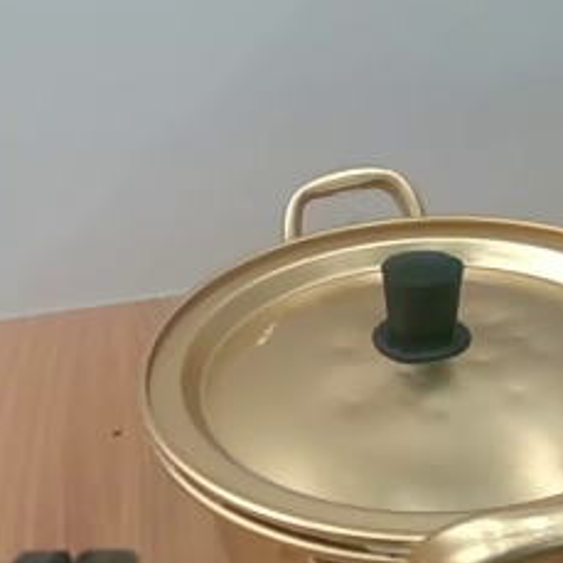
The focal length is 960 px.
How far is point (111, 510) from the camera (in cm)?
35.9
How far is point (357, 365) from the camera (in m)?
0.277
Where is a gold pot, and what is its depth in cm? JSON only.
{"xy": [446, 448], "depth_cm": 24.4}
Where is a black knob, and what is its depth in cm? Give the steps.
Pixel: (424, 281)
Opposite edges: (422, 251), (422, 362)
Apparent span = 362 - 251 = 111 px
Physical span ≈ 3.1 cm
Depth = focal length · physical span / apparent span = 960 · 3.1 / 111 = 26.8 cm
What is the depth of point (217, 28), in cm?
42.9
